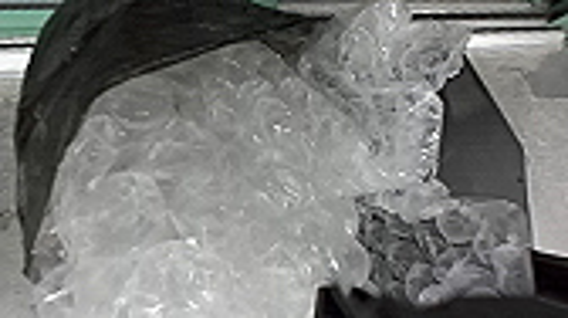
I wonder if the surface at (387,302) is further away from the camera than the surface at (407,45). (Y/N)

N.

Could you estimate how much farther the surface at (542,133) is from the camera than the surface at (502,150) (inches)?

18.5 inches.

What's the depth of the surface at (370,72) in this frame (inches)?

7.6 inches.

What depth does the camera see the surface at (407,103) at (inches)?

7.5 inches.

